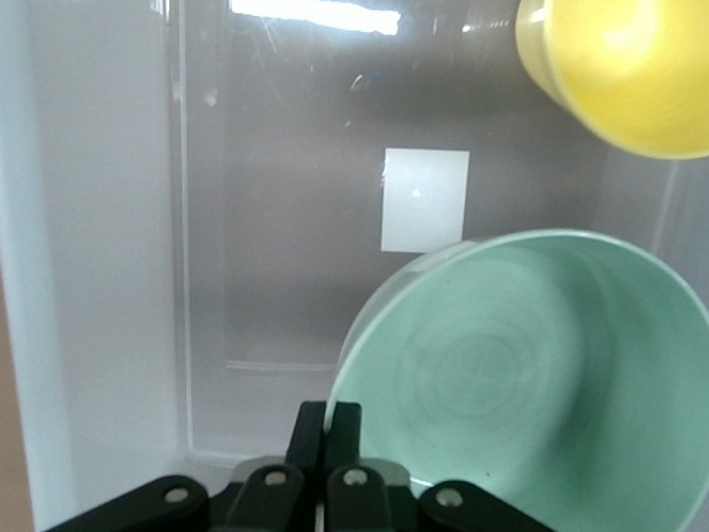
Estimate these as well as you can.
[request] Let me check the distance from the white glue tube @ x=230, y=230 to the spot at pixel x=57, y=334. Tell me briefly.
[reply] This image doesn't seem to have a white glue tube in it.
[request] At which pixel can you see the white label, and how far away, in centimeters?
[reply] x=423, y=198, 24.7 centimeters
